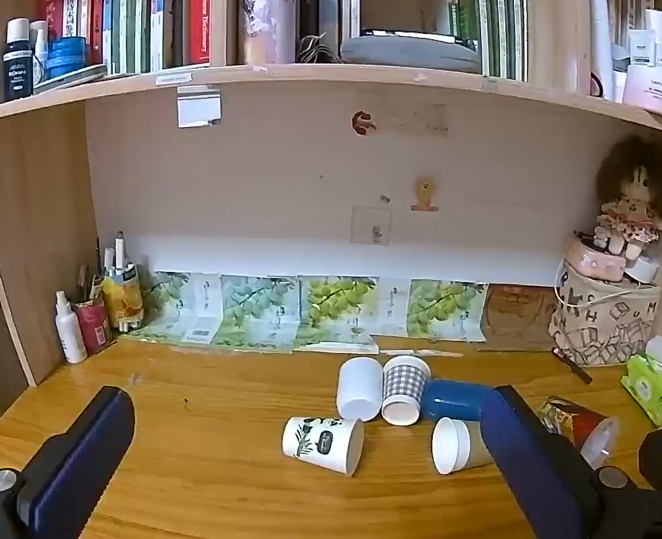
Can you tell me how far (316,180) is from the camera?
702 mm

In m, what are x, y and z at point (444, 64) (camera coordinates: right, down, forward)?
(0.123, -0.215, 0.390)

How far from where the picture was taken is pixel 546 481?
0.07 meters

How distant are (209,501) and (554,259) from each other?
2.362 ft

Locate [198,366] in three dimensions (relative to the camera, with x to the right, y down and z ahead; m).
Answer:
(-0.220, 0.163, 0.654)

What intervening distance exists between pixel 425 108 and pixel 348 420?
50.0 centimetres

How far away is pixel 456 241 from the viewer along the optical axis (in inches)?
28.78

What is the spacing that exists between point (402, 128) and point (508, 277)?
34.6 centimetres

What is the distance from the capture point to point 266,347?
0.72 meters

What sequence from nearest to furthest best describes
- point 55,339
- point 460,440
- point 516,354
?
point 460,440
point 55,339
point 516,354

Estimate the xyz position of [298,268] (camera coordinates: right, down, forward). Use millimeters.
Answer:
(-60, -2, 762)

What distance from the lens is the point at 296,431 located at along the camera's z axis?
1.518ft

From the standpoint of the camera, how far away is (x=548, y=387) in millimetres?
615

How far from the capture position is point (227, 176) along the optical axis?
703 mm

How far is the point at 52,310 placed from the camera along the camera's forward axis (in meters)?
0.60

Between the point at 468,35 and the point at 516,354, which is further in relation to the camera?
the point at 516,354

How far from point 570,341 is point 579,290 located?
0.325ft

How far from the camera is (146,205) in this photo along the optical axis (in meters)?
0.73

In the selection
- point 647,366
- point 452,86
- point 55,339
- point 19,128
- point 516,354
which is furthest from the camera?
point 516,354

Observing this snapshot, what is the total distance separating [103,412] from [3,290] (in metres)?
0.58

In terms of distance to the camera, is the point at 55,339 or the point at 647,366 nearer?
the point at 647,366

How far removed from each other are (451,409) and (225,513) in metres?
0.31

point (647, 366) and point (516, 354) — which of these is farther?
point (516, 354)
